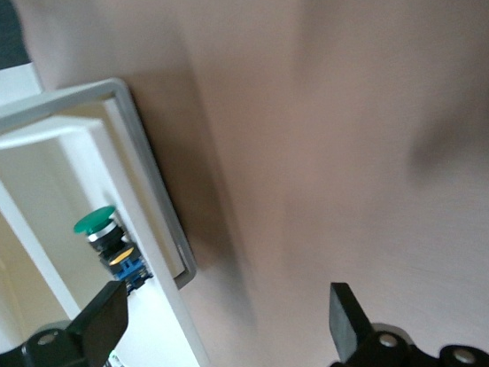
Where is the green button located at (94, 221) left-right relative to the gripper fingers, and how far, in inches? 6.2 in left
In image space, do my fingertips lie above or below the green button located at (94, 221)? below
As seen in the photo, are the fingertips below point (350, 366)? no
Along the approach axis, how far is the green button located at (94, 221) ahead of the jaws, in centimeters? 20.6 cm
